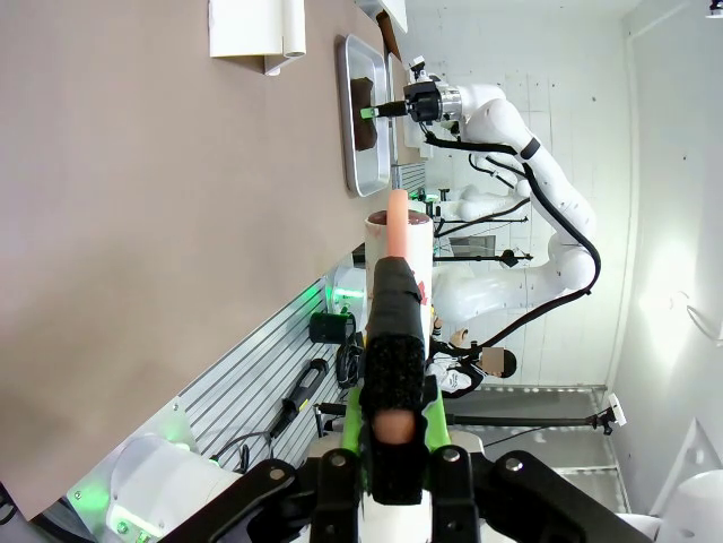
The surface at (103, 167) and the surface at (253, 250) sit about 0.25 metres from each other.
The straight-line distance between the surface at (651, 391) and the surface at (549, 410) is 1.29 metres.
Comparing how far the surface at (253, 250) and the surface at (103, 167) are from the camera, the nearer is the surface at (103, 167).
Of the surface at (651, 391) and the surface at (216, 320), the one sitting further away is the surface at (651, 391).
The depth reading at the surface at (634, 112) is 3.01 metres.
